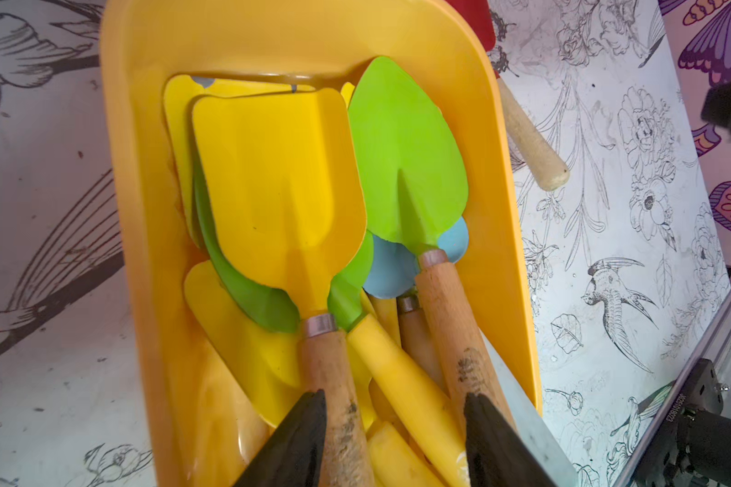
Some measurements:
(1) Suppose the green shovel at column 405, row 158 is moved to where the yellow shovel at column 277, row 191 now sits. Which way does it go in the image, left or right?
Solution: left
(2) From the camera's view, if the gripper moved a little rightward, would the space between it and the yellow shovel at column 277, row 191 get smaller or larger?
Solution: larger
